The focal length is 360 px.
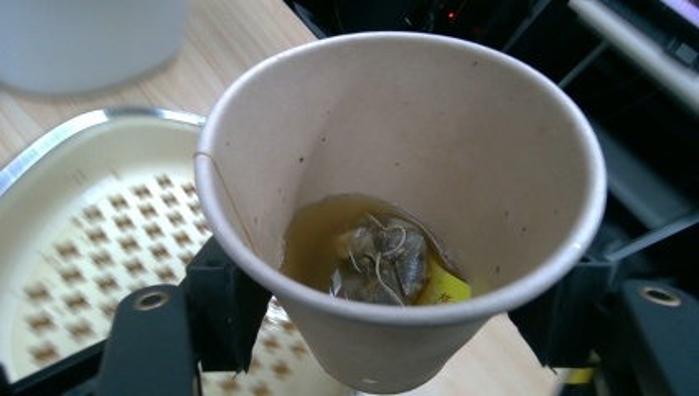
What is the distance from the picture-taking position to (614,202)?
184.1 cm

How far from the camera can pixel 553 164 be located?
0.241ft

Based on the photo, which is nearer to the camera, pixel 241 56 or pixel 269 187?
pixel 269 187

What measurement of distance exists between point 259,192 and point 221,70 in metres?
0.360

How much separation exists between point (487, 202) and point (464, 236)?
0.025 meters

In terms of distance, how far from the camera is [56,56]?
270 mm

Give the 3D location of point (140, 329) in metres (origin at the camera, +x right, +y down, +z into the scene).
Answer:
(-0.034, 0.021, 0.058)

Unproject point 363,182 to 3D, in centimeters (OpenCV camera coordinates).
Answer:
(0.5, -0.6, 13.2)

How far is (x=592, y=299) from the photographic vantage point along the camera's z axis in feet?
0.228

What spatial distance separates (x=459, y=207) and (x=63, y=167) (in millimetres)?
153

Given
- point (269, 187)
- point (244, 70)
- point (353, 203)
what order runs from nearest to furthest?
point (269, 187)
point (353, 203)
point (244, 70)

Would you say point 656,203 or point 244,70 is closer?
point 244,70

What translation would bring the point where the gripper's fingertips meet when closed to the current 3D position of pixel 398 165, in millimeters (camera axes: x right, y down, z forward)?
(8, -18, 12)

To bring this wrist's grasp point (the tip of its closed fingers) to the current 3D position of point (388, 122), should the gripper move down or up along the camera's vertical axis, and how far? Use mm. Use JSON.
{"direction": "up", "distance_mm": 29}

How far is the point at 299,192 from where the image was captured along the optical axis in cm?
11.5

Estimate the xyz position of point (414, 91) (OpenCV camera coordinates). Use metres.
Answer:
(0.018, -0.029, 0.096)

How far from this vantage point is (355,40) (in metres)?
0.088

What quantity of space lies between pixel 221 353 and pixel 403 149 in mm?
79

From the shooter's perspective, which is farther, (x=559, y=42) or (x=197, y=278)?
(x=559, y=42)

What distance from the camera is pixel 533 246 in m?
0.077

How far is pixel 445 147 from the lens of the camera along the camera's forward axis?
0.106m

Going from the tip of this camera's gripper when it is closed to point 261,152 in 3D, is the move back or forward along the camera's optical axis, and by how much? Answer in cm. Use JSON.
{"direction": "back", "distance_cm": 2.6}

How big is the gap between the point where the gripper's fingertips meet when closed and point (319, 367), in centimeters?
7.8

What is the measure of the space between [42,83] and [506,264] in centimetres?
35.5

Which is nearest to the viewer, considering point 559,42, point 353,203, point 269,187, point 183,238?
point 269,187

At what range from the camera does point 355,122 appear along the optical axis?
0.352ft

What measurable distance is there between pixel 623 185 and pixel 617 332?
1.973 meters
